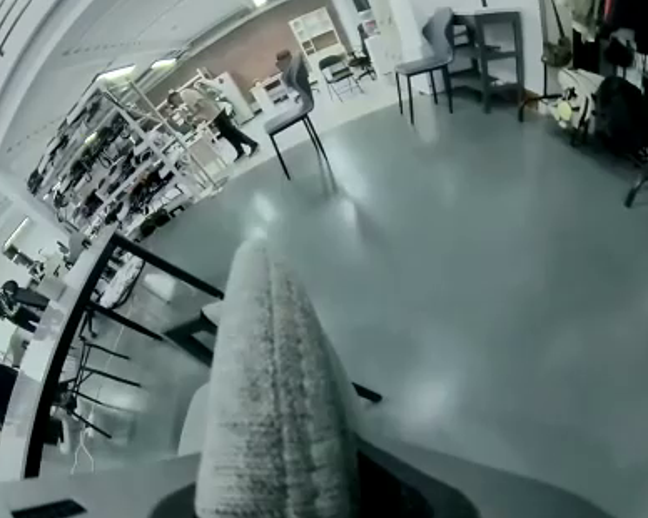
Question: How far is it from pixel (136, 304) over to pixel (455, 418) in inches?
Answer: Roughly 96.0in

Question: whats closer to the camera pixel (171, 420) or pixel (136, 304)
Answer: Pixel (171, 420)

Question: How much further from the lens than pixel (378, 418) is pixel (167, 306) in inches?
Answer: Roughly 37.6in

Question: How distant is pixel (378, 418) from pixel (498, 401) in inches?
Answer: Roughly 14.9in

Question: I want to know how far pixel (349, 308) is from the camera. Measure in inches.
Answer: Roughly 40.0in

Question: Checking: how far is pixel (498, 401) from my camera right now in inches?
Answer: Roughly 22.6in

